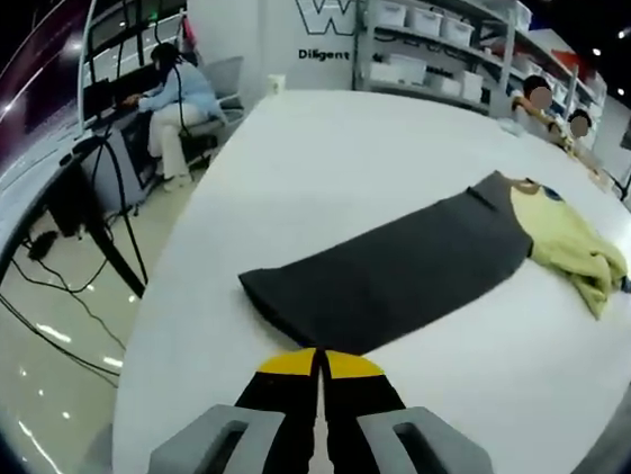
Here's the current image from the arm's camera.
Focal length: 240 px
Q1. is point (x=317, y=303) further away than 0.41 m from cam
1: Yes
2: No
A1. 2

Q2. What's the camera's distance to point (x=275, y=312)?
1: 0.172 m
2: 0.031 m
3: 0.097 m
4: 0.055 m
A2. 1

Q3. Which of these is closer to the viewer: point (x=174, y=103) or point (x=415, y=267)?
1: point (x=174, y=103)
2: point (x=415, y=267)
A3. 2

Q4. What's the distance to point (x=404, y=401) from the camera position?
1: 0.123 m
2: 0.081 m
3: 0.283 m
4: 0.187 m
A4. 1

